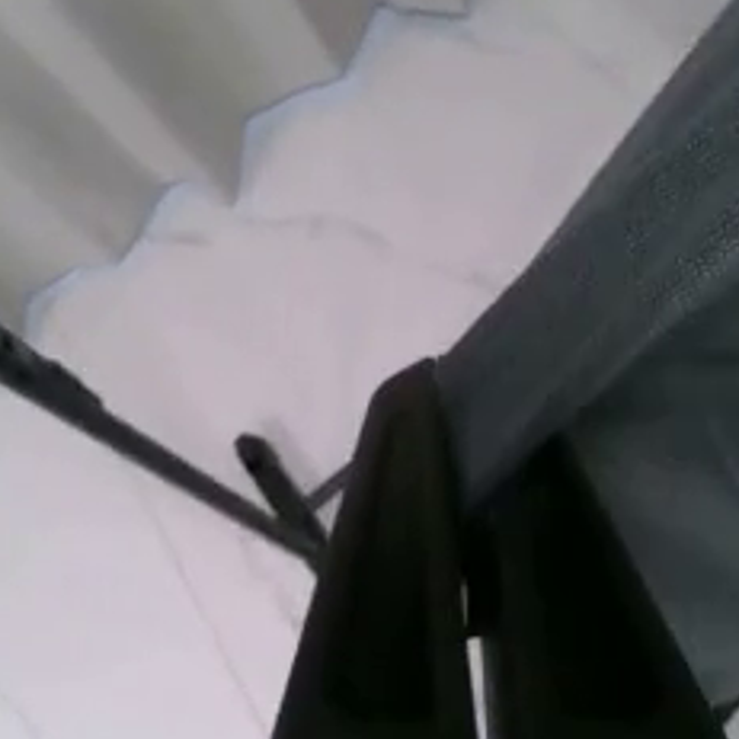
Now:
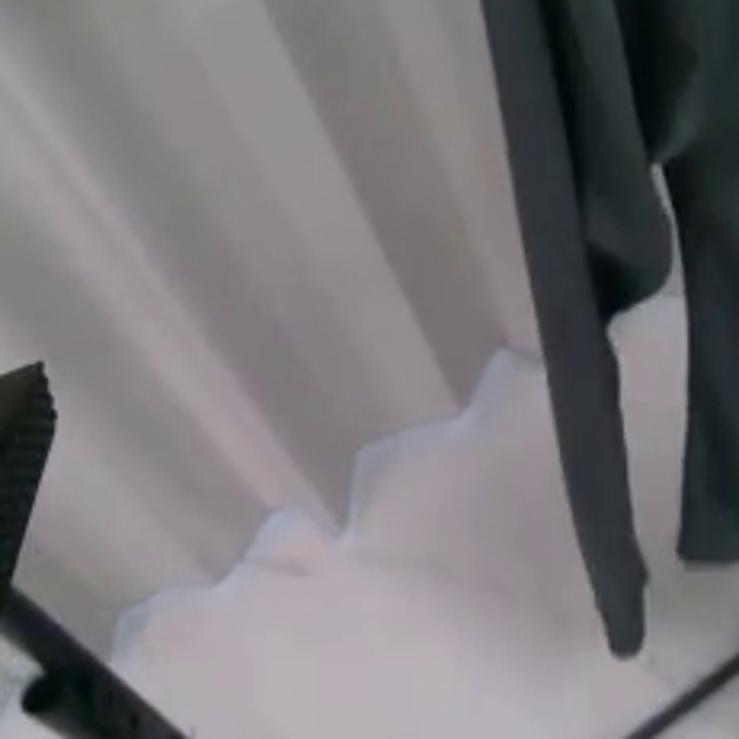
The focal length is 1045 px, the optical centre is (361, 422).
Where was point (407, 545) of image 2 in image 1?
[294, 209]
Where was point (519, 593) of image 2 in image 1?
[394, 244]
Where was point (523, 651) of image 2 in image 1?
[395, 295]
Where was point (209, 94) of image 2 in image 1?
out of view
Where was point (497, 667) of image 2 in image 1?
[372, 311]
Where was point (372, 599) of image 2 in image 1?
[261, 262]
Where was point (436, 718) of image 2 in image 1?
[317, 361]
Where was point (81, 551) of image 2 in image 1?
out of view
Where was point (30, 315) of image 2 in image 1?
out of view
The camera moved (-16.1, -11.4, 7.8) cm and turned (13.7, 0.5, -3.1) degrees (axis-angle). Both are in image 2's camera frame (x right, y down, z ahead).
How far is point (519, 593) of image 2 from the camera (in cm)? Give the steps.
In image 1: (394, 244)
Lens distortion: small
With the camera's turn undone = (394, 244) rotated by (-13.7, -0.5, 3.1) degrees = (387, 497)
Parallax in x = 387 - 519 = -132 px
Pixels from centre = 387 - 361 = 26 px
Depth = (focal length × move right - pixels from centre × move ahead) / parallax = (1045 × (-16.1) - 26 × 7.8) / (-132) = (-16824.5 - 202.8) / (-132) = -17027.3 / (-132) = 129.0 cm
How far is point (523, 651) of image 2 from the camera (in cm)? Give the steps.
In image 1: (395, 295)
Lens distortion: small
With the camera's turn undone = (395, 295) rotated by (-13.7, -0.5, 3.1) degrees = (386, 548)
Parallax in x = 386 - 523 = -137 px
Pixels from centre = 386 - 361 = 25 px
Depth = (focal length × move right - pixels from centre × move ahead) / parallax = (1045 × (-16.1) - 25 × 7.8) / (-137) = (-16824.5 - 195) / (-137) = -17019.5 / (-137) = 124.2 cm
